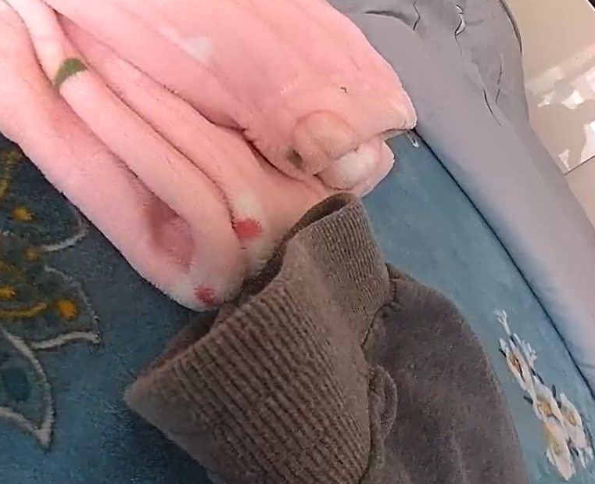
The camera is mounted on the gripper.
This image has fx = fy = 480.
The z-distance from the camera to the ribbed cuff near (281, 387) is 8.4 cm.
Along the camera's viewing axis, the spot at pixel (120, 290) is 16.9 cm out.
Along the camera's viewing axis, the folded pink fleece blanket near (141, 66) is 17.6 cm out.
